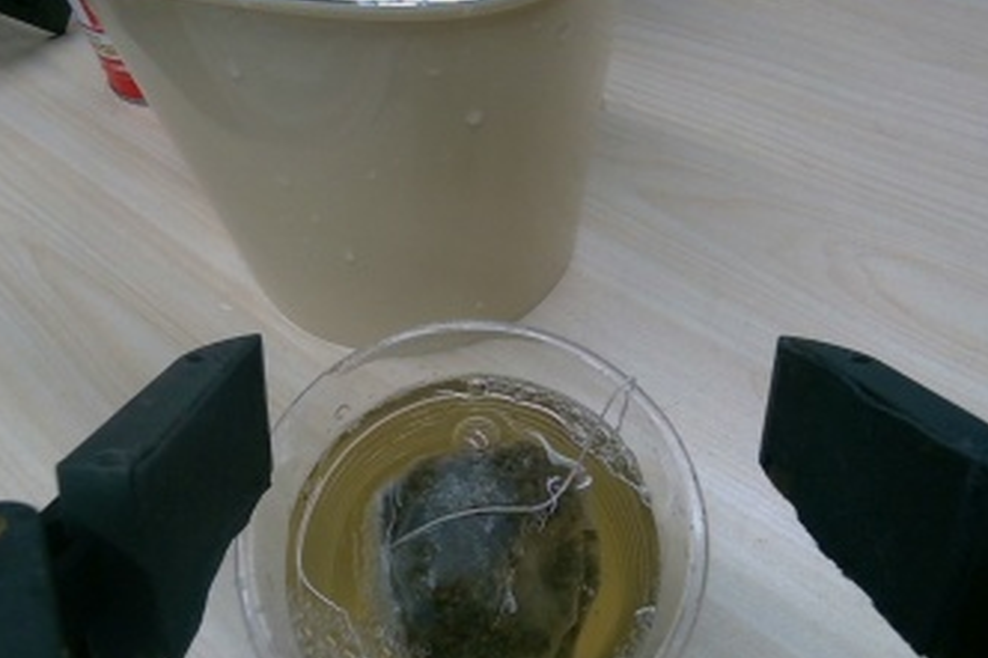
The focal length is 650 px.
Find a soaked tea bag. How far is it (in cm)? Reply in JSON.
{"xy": [492, 540], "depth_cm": 10.9}
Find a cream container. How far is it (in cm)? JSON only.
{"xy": [373, 93], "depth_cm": 14.1}
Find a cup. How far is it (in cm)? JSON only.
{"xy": [459, 391], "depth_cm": 12.5}
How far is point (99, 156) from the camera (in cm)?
30.2
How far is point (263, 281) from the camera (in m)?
0.230
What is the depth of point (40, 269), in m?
0.260
